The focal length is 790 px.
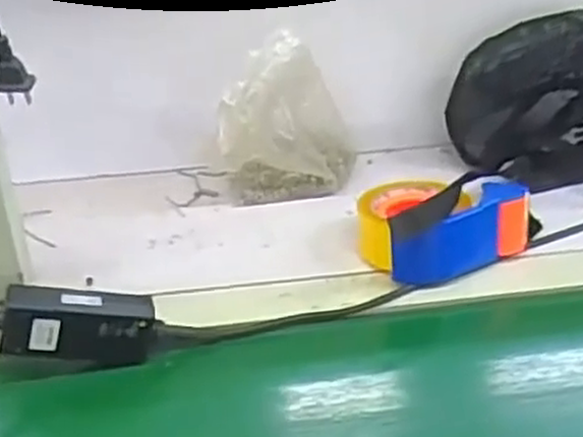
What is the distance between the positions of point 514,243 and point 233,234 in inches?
10.85

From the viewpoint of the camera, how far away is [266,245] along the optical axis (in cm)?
79.5

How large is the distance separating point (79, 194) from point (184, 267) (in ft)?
0.69

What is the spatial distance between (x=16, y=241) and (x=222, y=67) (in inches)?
18.08

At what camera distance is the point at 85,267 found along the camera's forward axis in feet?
2.48

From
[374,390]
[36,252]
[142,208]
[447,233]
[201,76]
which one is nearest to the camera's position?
[374,390]

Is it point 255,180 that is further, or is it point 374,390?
point 255,180

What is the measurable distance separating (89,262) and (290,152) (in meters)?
0.23

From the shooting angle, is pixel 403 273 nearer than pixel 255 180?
Yes

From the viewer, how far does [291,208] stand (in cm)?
84.1

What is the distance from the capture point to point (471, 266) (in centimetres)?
72.7

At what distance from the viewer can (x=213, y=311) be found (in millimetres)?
693

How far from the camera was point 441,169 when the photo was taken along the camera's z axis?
916 millimetres

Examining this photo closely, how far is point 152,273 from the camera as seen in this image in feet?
2.44

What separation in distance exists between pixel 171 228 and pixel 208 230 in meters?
0.04

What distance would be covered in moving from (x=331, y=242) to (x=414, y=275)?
11.7 centimetres

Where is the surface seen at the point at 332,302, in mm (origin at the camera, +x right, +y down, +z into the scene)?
(37, 75, 709)

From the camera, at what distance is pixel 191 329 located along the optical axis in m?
0.66

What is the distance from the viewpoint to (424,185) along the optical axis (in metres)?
0.77

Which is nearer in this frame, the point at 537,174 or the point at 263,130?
the point at 263,130

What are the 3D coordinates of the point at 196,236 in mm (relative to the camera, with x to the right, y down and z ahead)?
(-96, 18, 801)

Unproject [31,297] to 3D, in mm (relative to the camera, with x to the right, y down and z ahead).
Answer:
(-202, 61, 610)

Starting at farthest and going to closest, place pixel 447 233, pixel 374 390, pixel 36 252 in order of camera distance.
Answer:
pixel 36 252 > pixel 447 233 > pixel 374 390
